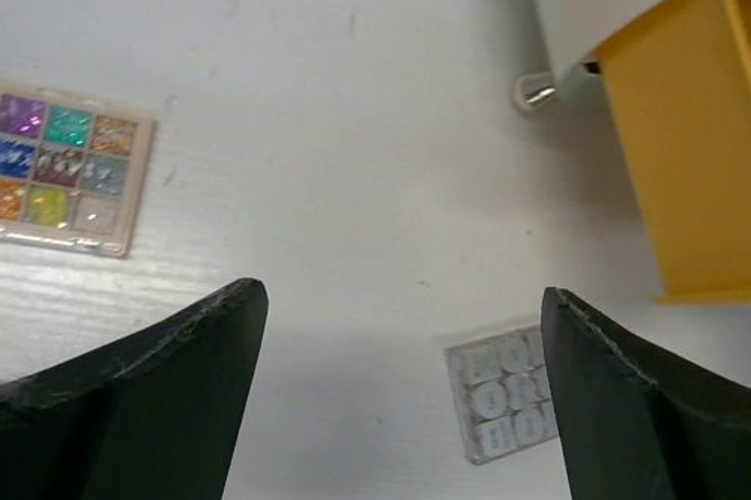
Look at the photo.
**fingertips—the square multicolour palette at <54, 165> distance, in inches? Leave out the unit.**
8.1

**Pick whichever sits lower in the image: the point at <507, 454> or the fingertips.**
the point at <507, 454>

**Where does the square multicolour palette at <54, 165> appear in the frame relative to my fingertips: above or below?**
above

